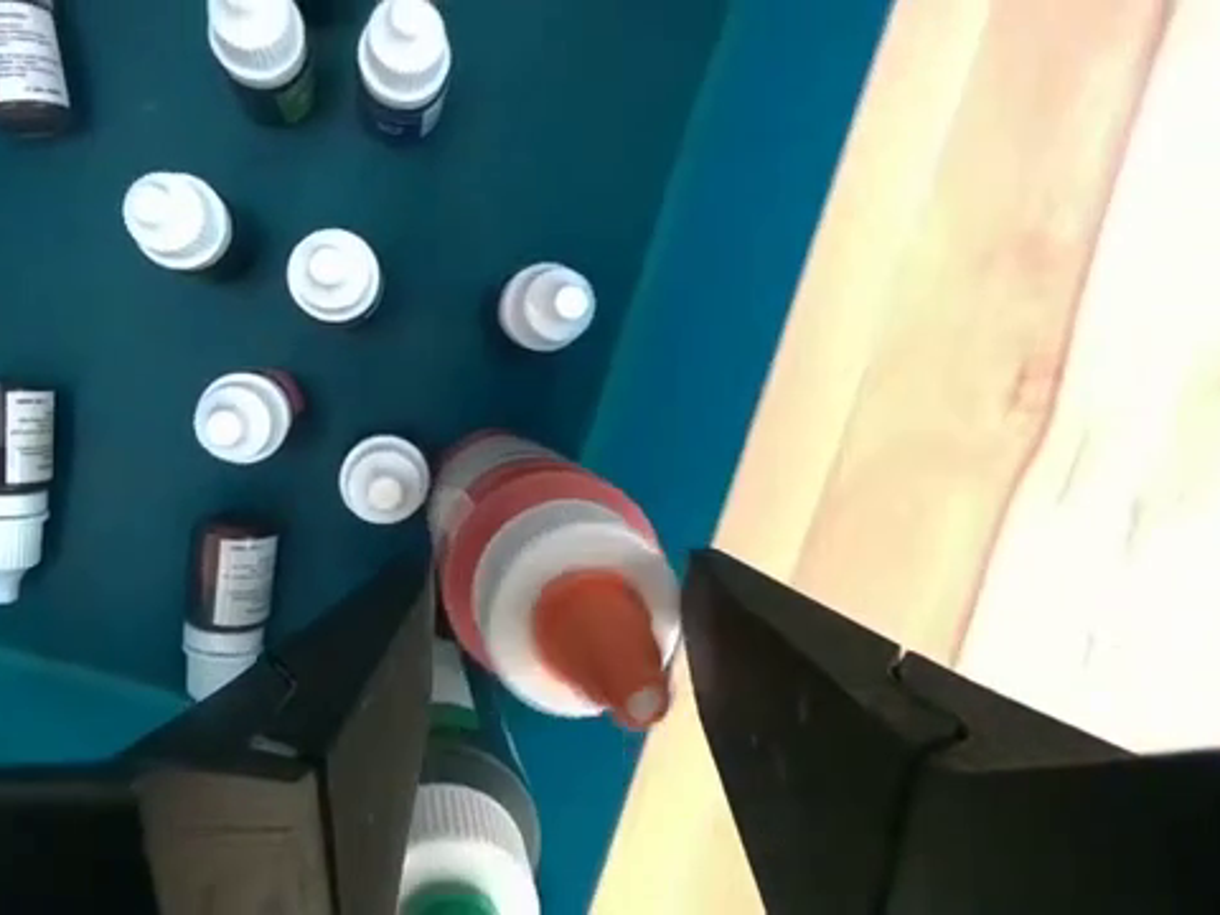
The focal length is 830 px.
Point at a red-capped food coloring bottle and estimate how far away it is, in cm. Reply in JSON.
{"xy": [29, 80], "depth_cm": 16.5}
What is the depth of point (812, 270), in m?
0.21
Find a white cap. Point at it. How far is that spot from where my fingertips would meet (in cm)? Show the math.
Where the fingertips would meet: pixel (574, 596), depth ~ 10.9 cm
White cap: pixel (176, 214), depth ~ 15.0 cm
Forward = object depth - fingertip depth = 15.0 - 10.9 = 4.1 cm
Right of the fingertips ~ -6.8 cm
Down from the fingertips ~ -6.2 cm
Total distance = sqrt(forward**2 + right**2 + down**2) = sqrt(4.1**2 + (-6.8)**2 + (-6.2)**2) = 10.1 cm
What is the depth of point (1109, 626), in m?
0.24
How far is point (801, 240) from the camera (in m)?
0.14
